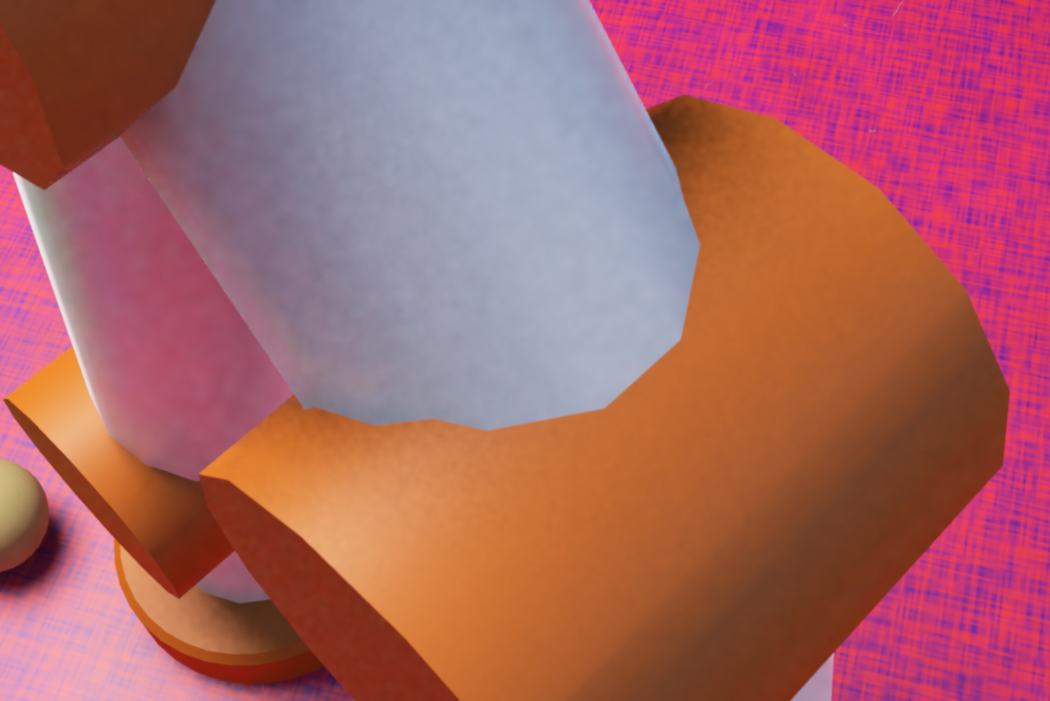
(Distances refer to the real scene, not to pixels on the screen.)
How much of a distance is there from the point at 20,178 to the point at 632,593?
0.623ft

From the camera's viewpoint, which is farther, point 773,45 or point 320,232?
point 773,45

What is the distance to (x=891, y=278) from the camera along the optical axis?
0.827ft

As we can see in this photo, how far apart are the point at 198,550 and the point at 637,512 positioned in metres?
0.363

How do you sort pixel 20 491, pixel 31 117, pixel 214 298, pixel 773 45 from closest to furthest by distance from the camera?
1. pixel 31 117
2. pixel 214 298
3. pixel 20 491
4. pixel 773 45

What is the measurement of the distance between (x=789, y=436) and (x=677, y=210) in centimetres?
4.3

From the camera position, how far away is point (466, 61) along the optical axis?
216mm

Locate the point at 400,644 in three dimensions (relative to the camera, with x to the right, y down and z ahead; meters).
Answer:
(-0.019, 0.045, 0.223)

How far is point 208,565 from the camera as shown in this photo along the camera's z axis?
22.72 inches

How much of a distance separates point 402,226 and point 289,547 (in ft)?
0.196

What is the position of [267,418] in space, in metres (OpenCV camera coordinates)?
(-0.048, 0.013, 0.268)

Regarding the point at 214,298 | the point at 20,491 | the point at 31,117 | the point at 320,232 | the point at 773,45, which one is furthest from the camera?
the point at 773,45

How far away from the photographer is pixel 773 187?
256mm

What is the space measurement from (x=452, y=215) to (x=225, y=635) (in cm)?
49.3

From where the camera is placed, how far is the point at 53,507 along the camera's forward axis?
2.445 ft

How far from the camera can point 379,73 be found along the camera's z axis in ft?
0.693

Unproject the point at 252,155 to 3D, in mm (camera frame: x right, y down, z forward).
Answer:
(-41, -29, 217)

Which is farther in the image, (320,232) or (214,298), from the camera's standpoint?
(214,298)

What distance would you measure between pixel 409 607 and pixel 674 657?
0.146ft

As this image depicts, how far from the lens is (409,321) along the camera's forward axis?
226mm

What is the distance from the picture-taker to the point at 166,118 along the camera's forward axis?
0.716 ft

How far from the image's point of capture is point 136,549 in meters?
0.575
